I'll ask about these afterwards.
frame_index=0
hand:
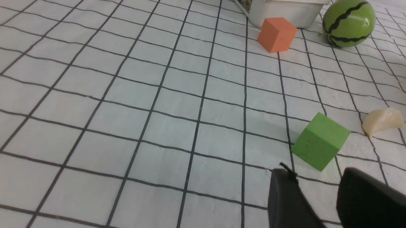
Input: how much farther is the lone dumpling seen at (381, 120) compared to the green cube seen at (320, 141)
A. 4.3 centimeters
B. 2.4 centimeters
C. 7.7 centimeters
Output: C.
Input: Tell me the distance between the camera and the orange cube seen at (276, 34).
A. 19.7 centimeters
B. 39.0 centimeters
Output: B.
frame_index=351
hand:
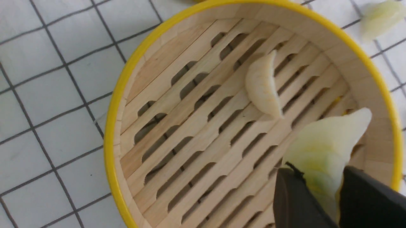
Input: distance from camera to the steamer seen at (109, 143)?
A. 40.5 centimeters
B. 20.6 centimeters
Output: B.
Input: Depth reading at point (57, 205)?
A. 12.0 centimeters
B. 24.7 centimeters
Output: B.
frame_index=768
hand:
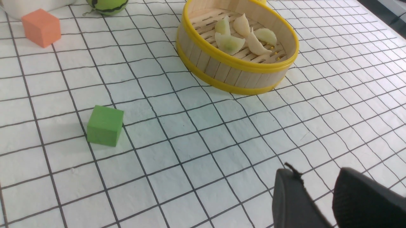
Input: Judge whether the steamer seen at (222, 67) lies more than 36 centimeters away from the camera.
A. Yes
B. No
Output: A.
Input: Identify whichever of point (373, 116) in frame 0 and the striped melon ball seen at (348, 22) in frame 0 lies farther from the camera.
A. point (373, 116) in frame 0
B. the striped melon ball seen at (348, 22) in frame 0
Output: B.
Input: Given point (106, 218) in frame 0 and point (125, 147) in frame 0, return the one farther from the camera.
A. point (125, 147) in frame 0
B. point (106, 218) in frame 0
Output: A.
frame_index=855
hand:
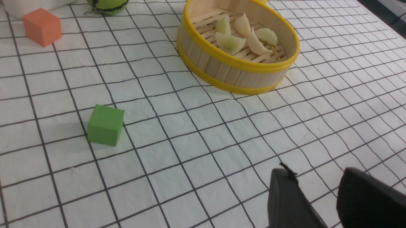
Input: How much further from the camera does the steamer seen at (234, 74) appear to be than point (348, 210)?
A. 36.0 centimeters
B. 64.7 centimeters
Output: A.
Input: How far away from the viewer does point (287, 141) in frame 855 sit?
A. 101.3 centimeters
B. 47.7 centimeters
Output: B.
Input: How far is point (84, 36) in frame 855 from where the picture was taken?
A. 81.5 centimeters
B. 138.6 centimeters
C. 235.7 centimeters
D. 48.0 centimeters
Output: D.
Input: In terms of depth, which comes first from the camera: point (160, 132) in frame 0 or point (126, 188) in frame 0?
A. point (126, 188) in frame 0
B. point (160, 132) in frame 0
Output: A.
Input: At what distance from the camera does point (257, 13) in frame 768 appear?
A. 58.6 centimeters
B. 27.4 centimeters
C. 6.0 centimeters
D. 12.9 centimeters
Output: A.
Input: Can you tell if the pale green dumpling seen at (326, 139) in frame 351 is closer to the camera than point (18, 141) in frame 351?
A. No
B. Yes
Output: B.
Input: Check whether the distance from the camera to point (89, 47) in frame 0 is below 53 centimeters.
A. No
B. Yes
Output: B.
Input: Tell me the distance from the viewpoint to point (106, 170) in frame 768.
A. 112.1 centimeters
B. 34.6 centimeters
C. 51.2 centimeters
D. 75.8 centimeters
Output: B.
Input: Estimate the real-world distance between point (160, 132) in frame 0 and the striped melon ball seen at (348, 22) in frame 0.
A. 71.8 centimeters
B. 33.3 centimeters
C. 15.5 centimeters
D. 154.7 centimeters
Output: B.
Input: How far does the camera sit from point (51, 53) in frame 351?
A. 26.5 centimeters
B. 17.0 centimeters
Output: A.
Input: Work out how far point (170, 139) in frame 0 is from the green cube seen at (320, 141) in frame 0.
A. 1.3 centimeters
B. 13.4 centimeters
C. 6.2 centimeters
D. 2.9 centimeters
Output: B.
